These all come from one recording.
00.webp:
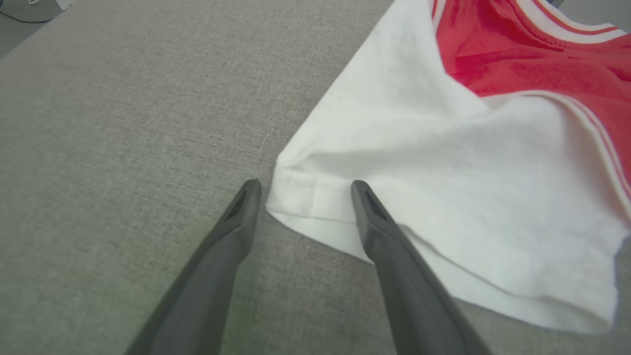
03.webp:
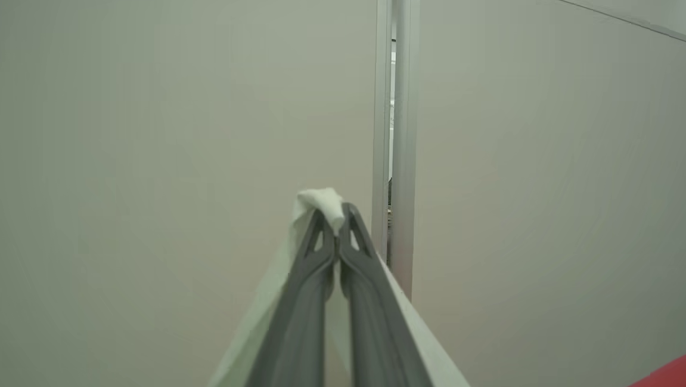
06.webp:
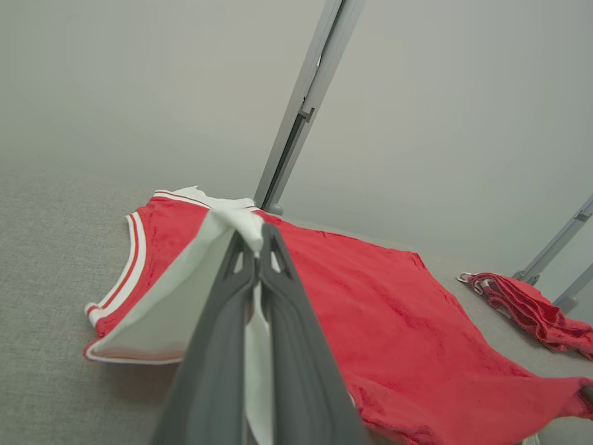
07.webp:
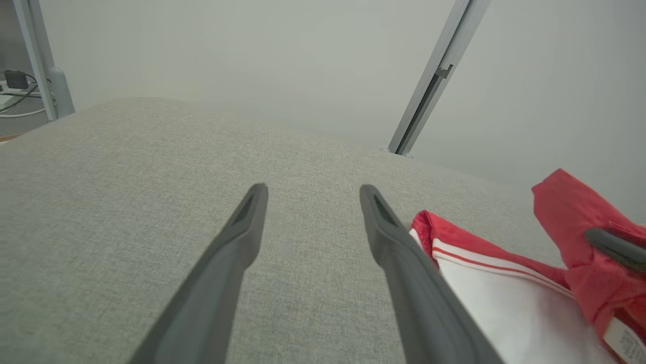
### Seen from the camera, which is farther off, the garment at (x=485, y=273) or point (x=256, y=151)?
point (x=256, y=151)

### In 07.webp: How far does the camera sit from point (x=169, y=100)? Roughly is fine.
41cm

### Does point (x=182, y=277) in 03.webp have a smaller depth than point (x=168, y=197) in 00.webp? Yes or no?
no

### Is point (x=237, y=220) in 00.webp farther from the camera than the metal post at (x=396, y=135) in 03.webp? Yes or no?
no

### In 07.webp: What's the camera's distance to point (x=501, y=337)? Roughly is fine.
18cm

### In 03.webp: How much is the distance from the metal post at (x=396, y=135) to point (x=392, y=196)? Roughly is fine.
10cm

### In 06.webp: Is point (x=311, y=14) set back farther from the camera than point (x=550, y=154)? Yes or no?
no

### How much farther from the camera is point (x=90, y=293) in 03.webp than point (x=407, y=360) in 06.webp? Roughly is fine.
6cm

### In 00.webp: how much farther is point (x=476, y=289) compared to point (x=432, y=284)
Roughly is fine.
3cm

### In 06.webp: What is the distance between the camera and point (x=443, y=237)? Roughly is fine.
101cm

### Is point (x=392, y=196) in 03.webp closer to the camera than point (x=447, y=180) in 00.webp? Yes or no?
no

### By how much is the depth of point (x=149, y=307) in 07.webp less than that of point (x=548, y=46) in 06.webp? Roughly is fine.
59cm

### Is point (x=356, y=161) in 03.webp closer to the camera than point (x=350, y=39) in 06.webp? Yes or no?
yes

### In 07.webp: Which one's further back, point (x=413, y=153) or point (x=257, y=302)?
point (x=413, y=153)

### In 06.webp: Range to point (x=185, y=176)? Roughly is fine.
70cm

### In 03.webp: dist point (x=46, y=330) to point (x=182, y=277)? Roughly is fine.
18cm

